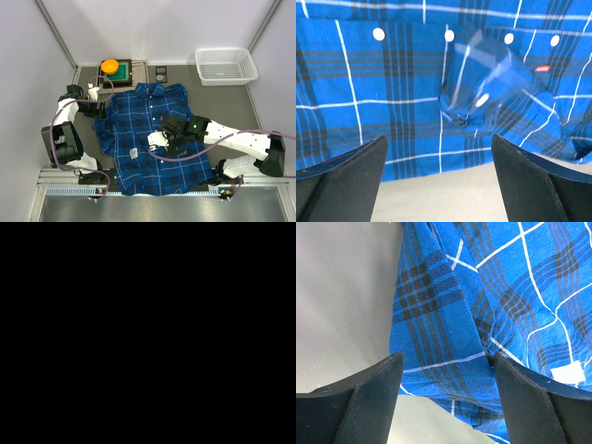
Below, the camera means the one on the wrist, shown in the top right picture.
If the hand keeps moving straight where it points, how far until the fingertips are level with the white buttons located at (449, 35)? Around 145 mm.
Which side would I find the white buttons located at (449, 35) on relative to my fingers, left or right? Right.
